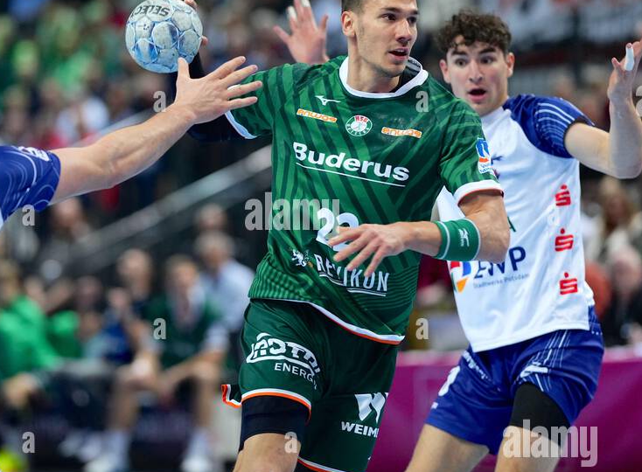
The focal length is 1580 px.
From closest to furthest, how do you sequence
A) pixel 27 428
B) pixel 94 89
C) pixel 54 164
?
pixel 54 164 → pixel 27 428 → pixel 94 89

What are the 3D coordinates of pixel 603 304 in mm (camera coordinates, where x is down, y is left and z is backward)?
(587, -2408, -13555)

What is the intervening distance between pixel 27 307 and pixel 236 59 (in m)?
11.2

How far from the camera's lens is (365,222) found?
249 inches

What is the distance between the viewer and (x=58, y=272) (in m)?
18.5

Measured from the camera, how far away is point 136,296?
16.4m

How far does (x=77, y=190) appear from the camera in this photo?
17.7 feet

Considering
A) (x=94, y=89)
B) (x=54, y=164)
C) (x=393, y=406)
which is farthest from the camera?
(x=94, y=89)

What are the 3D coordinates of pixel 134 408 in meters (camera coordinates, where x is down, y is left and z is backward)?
(1.76, 1.90, -16.04)

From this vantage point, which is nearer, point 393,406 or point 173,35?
point 173,35

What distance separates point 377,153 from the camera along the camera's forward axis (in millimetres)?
6350

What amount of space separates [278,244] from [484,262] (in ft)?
3.77

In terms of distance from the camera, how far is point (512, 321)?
7016 mm

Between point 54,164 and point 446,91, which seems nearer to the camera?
point 54,164

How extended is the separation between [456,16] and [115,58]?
14.0m

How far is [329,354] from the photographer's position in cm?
625

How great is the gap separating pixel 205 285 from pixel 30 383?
7.45 feet

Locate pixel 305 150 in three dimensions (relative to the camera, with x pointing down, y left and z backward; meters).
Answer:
(-0.35, 0.06, -6.45)

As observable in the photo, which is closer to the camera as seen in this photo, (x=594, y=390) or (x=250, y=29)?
(x=594, y=390)

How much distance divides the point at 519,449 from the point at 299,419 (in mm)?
1054

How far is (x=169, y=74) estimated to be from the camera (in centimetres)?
664

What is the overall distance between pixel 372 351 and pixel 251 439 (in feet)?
2.28

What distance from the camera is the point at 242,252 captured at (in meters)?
17.7
